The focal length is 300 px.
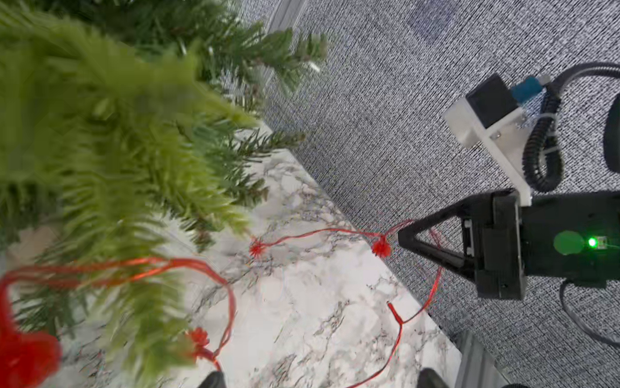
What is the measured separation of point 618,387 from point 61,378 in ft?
2.55

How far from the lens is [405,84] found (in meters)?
0.59

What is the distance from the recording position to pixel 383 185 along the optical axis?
25.55 inches

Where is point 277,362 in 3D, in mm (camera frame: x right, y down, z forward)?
(-36, 179, 329)

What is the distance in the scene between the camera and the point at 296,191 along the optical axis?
569 millimetres

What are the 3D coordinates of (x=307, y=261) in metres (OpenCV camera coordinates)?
(-0.004, 0.100, 0.462)

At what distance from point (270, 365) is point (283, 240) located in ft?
0.59

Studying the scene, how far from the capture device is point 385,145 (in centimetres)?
63.1

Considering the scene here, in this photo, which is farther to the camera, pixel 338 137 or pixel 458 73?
pixel 338 137

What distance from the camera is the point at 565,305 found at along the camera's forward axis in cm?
49.6

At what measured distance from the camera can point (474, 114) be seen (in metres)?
0.22

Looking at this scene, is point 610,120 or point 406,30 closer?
point 610,120

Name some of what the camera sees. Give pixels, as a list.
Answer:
- low branch (108, 271)

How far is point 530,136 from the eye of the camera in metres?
0.20

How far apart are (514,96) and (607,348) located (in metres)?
0.54

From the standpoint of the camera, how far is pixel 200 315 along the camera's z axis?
0.32 meters

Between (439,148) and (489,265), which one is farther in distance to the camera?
(439,148)

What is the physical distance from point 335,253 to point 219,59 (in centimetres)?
40.4
